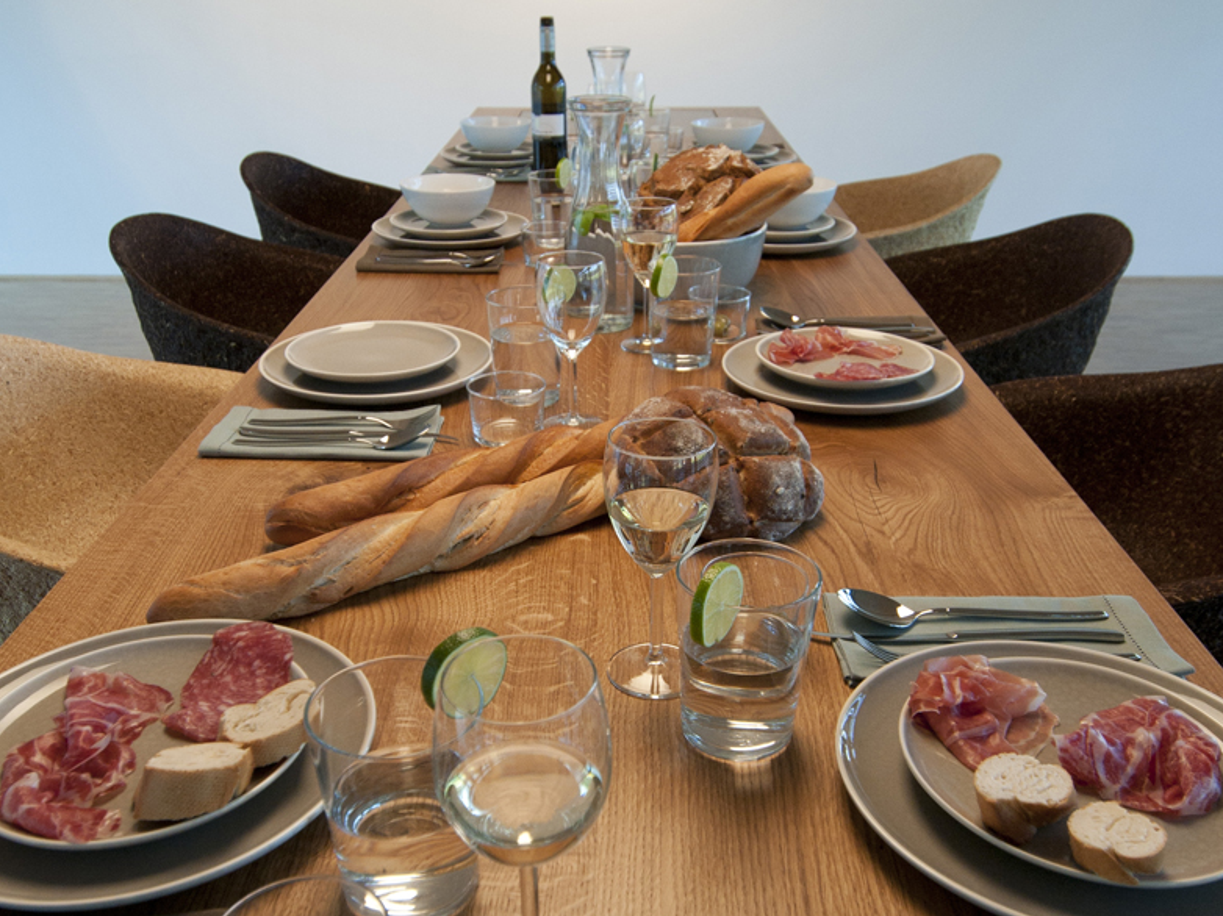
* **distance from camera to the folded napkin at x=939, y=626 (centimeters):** 93.8
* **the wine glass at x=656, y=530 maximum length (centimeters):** 17.0
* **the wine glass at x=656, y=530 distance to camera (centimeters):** 87.8
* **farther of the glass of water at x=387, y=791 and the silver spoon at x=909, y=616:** silver spoon
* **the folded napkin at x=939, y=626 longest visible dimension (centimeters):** 23.3
